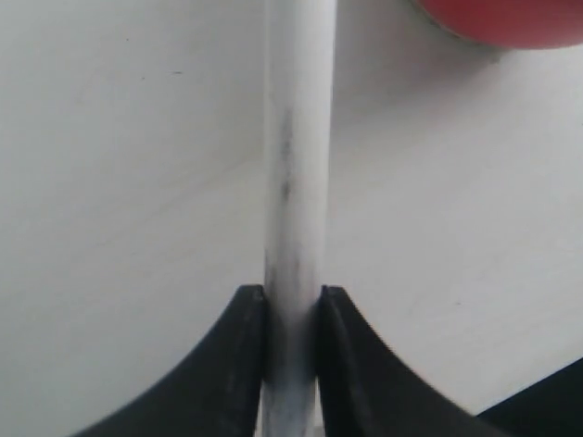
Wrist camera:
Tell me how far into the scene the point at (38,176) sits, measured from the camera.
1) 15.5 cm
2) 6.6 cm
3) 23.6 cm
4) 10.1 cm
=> 3)
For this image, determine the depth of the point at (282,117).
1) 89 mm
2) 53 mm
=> 1)
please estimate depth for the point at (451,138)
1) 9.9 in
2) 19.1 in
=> 1)
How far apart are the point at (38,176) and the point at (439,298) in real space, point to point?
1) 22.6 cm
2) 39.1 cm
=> 1)
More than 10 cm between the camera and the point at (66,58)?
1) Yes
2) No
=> 1)
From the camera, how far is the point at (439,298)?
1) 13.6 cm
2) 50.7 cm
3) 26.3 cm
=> 3)
